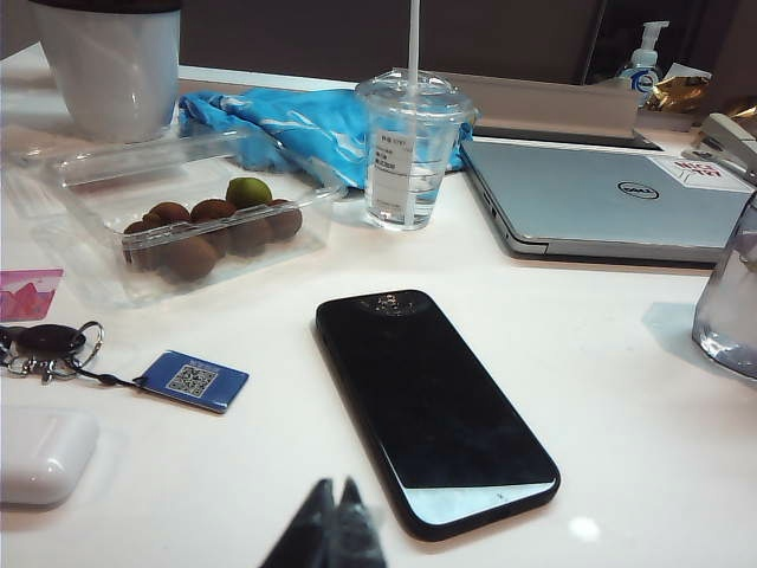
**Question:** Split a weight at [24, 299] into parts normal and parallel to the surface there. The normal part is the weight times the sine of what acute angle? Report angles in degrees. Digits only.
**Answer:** 90

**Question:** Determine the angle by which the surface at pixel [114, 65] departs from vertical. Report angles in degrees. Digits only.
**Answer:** 11

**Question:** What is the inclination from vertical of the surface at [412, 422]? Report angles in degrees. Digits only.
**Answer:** 89

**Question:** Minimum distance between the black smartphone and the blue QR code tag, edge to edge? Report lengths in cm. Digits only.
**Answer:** 4.7

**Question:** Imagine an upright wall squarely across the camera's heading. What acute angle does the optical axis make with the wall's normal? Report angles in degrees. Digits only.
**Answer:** 34

